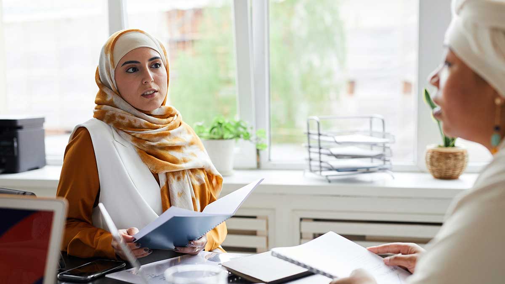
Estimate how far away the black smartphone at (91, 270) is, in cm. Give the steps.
Opposite edges: (57, 277), (125, 263)
Physical size parallel to the image plane ≈ 18.4 cm
Apparent size = √((125 - 57)² + (277 - 263)²) = 69 px
Focal length ≈ 480 px
Distance = focal length · physical size / apparent size = 480 · 18.4 / 69 = 128.0 cm
